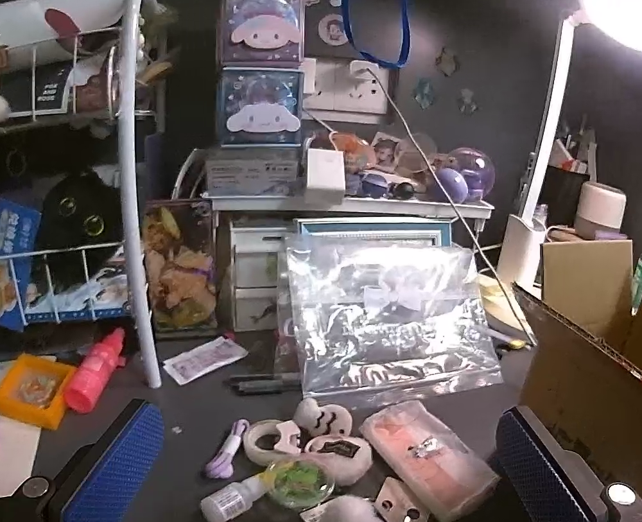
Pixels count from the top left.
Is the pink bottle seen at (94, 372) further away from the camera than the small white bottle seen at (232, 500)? Yes.
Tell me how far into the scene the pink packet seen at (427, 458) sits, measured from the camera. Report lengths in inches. 10.7 inches.
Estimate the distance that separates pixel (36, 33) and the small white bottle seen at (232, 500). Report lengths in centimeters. 37.5 centimeters.
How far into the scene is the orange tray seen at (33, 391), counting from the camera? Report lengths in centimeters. 28.1 centimeters.
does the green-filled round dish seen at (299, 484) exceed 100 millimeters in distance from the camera Yes.
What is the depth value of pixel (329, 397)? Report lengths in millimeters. 333 millimeters.
